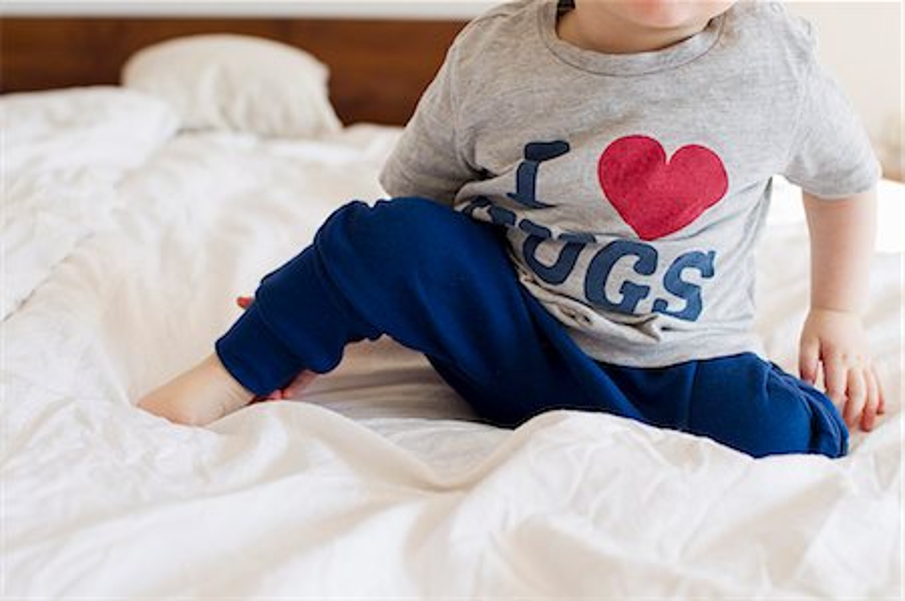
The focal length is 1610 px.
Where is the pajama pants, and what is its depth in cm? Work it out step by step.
Pixel: (495, 338)
Edges: (266, 278), (845, 429)
Size in pixels = √((845 - 266)² + (429 - 278)²) = 598 px
True size ≈ 47.0 cm
Depth = focal length × true size / size in pixels = 1610 × 47.0 / 598 = 126.5 cm
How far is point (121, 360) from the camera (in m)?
1.407
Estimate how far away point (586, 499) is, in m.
1.055
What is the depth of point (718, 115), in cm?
124.2
